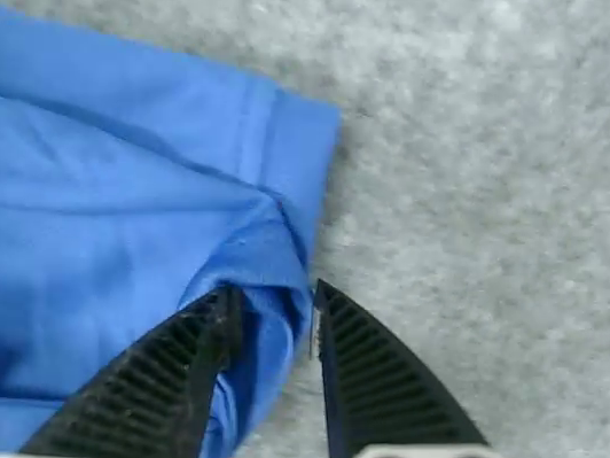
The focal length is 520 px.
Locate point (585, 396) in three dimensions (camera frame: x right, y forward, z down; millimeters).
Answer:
(91, 176, 55)

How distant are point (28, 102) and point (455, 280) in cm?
12.7

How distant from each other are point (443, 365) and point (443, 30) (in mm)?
101

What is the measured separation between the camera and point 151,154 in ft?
0.424

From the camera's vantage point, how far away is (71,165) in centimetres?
12.9

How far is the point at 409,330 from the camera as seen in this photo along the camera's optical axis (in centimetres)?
16.5

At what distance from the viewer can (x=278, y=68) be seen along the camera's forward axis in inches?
5.27

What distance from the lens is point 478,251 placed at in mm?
155

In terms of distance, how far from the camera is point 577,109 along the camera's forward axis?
138mm

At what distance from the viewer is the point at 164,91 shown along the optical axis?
125 mm

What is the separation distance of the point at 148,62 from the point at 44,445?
0.088m

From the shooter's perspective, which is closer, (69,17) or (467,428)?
(467,428)

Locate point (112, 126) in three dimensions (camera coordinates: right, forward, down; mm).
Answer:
(-48, 129, -26)

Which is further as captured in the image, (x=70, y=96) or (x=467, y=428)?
(x=70, y=96)

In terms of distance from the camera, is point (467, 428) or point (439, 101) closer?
point (467, 428)

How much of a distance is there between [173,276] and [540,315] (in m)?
0.111

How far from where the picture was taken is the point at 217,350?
0.379 feet

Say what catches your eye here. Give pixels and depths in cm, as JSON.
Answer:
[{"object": "blue shirt", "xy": [87, 214], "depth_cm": 13.5}, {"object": "table", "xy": [489, 133], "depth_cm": 14.1}]
